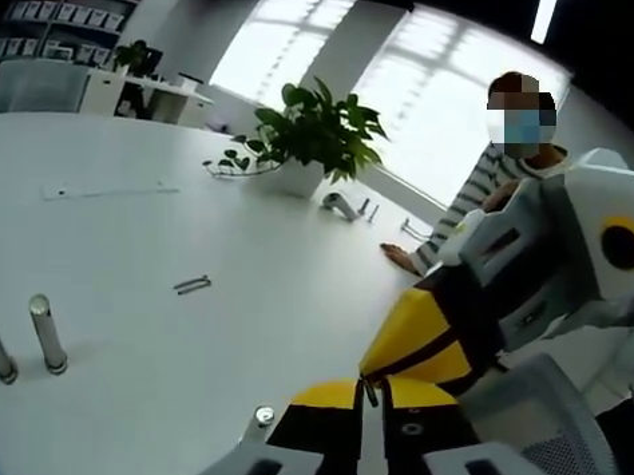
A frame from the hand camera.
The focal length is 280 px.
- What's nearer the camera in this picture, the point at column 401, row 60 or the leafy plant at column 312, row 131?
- The leafy plant at column 312, row 131
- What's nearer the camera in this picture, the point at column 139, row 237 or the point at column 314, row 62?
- The point at column 139, row 237
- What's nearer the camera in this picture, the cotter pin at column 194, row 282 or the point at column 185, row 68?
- The cotter pin at column 194, row 282
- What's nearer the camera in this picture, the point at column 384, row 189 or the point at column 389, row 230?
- The point at column 389, row 230
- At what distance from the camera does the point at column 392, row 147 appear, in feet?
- 8.0 ft
